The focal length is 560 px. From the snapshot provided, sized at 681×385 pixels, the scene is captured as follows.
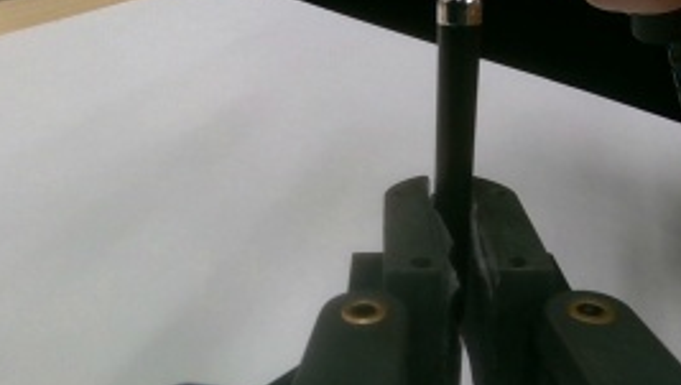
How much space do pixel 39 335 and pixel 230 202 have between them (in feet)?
0.348

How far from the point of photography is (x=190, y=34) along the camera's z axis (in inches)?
18.00

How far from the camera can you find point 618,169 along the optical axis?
0.372 m

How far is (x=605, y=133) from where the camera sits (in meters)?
0.414

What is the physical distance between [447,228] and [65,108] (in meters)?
0.318

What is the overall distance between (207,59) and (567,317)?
0.397 metres

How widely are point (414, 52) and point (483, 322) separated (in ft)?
1.449

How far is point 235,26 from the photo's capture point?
48.3 cm

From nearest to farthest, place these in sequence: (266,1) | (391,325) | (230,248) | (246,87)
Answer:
(391,325) < (230,248) < (246,87) < (266,1)

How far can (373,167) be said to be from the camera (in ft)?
1.107

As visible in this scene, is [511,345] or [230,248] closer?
[511,345]

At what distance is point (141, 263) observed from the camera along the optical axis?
0.252 m

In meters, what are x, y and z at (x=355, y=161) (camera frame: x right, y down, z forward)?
(0.010, -0.019, 0.340)

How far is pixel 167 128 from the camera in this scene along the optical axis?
342 mm

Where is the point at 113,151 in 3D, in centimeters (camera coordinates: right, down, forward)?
(-12.4, -2.3, 31.7)

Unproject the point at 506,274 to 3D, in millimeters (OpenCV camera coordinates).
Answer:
(23, 11, 75)

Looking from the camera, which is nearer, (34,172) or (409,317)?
(409,317)

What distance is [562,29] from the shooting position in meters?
0.868

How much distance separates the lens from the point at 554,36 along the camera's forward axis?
2.886 ft

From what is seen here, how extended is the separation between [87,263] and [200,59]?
21.7 centimetres

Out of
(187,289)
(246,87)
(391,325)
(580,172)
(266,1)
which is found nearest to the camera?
(391,325)

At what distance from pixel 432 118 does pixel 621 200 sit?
140mm

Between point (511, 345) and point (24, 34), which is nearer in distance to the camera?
point (511, 345)
